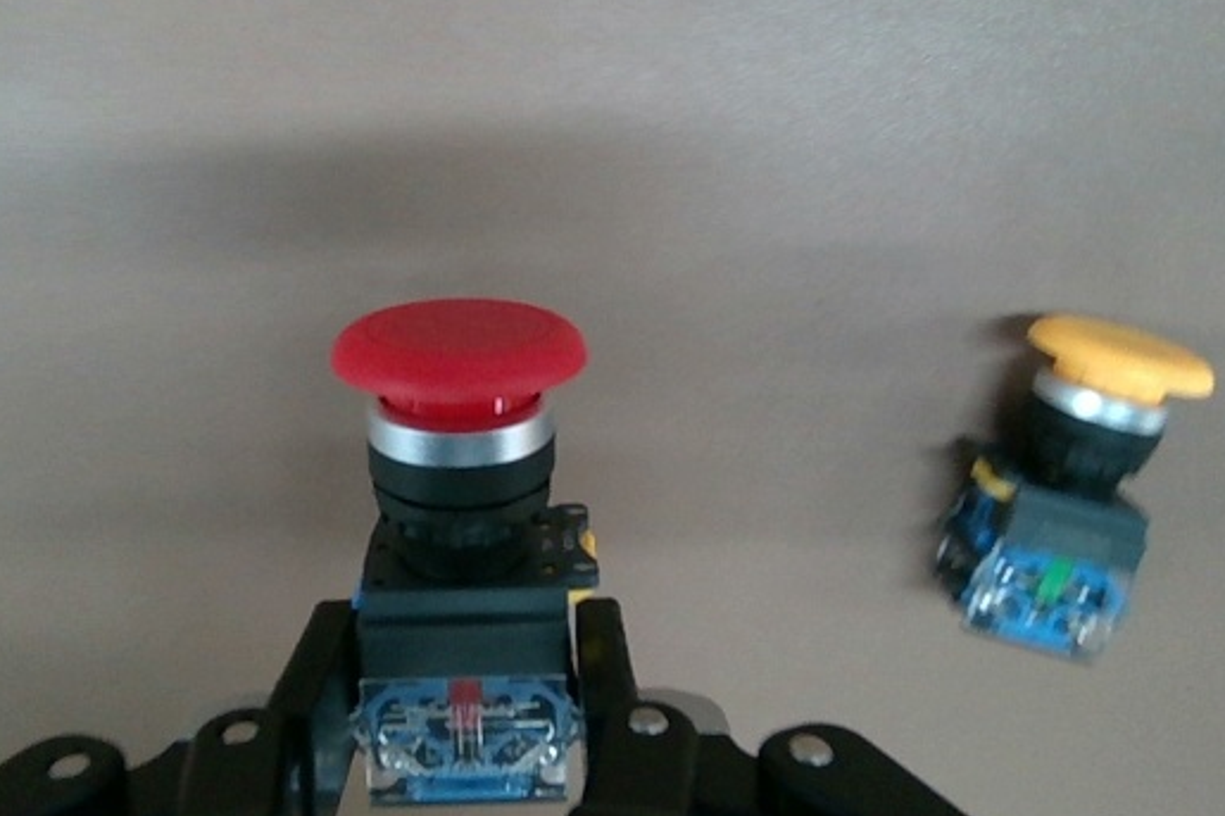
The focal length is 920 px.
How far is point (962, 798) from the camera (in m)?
0.26
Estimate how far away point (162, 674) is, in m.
0.28
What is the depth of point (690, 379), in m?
0.24
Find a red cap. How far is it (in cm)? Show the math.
Position in the image: (455, 362)
Edge pixels: (334, 365), (583, 365)
Span in pixels = 583 - 334 = 249 px
Real span ≈ 3.7 cm
Depth = focal length × real span / span in pixels = 920 × 3.7 / 249 = 13.7 cm
